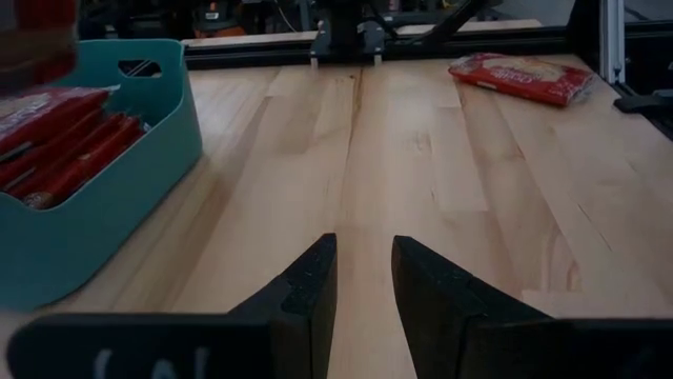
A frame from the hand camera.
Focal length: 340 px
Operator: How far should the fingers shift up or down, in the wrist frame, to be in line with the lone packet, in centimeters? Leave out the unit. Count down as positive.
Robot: -4.8
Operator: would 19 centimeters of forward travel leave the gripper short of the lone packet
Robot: Yes
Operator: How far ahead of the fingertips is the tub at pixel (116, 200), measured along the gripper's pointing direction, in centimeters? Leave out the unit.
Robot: 16.3
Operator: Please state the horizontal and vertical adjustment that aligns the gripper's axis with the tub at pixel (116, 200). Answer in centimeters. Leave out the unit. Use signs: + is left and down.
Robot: 19.5, 4.6
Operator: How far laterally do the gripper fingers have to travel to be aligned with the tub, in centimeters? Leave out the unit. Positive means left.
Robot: 19.5
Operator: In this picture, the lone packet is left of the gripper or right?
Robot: right
